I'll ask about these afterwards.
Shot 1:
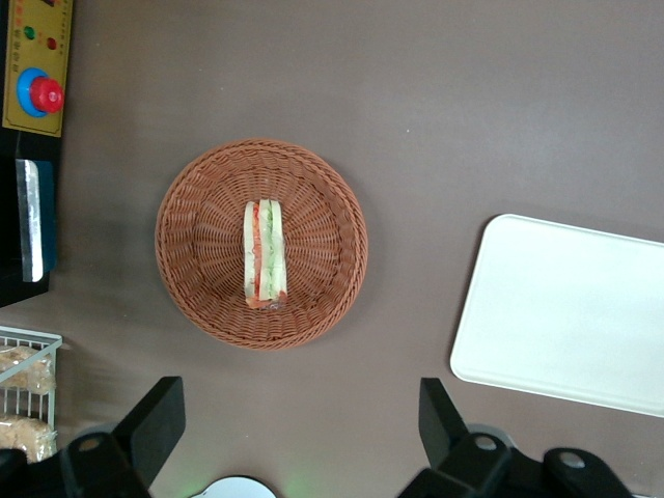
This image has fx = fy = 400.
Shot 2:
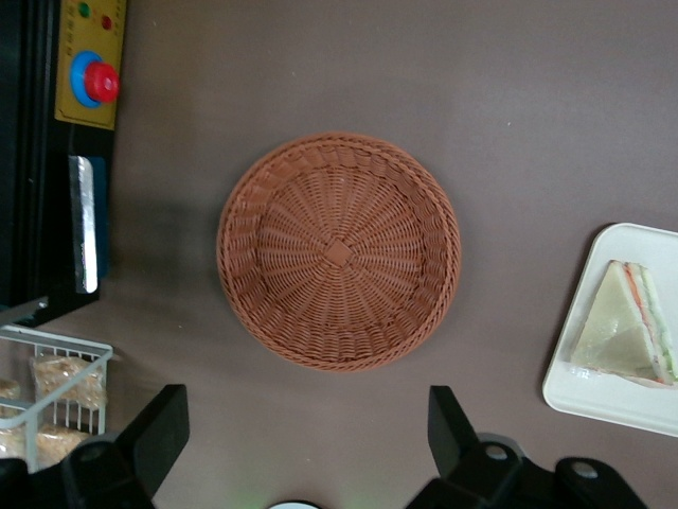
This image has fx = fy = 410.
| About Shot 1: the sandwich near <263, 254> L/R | left |
